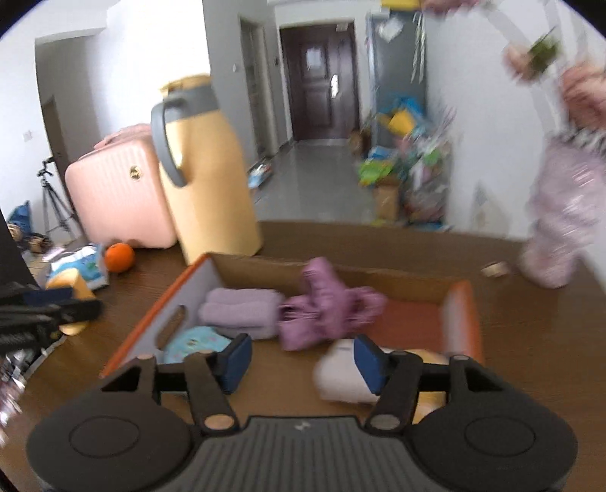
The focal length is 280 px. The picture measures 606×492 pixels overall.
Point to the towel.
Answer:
(239, 310)

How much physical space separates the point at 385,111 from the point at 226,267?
2702 millimetres

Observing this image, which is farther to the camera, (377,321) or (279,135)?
(279,135)

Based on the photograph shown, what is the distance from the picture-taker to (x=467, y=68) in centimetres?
105.8

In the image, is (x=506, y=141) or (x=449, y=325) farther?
(x=506, y=141)

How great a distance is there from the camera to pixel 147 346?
0.893ft

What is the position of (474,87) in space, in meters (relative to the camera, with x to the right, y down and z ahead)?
(0.893, -0.976, 1.023)

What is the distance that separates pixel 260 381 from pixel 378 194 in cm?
188.1

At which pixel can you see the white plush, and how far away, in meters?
[337,373], 0.238 meters

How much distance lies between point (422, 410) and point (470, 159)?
1.520 m

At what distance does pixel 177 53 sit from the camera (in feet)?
6.160

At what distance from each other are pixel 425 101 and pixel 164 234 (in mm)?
2753

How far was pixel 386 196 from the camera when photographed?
6.272 ft

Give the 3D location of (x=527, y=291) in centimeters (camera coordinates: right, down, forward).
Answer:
(35.6, 2.9, 34.5)

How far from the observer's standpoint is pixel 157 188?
43.2 centimetres

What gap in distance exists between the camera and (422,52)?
1.857 meters

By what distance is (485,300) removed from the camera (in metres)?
0.346

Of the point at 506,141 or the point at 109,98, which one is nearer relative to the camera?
the point at 506,141

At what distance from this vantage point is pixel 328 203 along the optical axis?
2492mm
